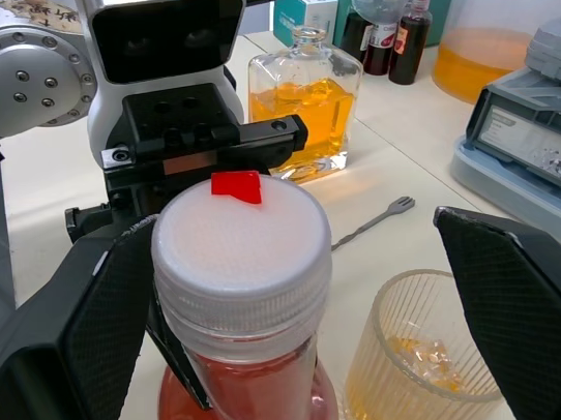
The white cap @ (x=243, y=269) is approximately 1.4 inches in width.
